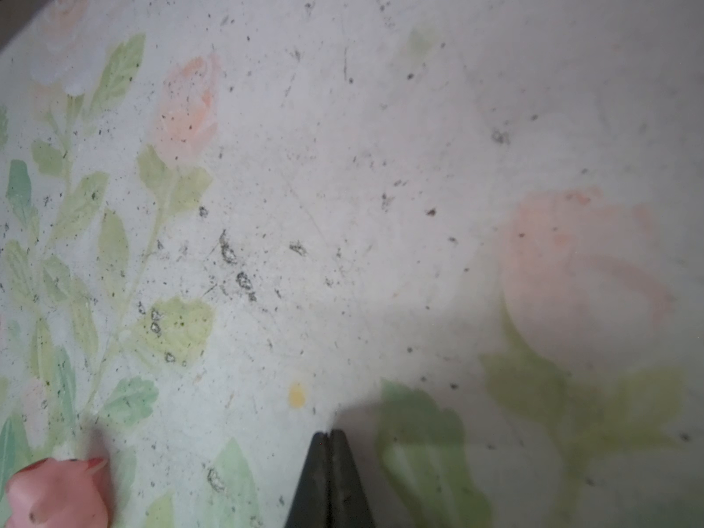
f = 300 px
- range delta point <127, 54> minus point <497, 312>: 7.1 centimeters
- range delta point <275, 334> minus point <563, 137>: 2.4 centimeters
- direct distance point <497, 312>–point <275, 334>: 7.3 centimeters
- depth at point <285, 327>: 10.6 centimeters
- point <292, 470> observed depth: 10.0 centimeters
- sensor-to-point <449, 378> distance: 8.6 centimeters
- d(point <449, 378>, point <127, 54>): 21.3 centimeters
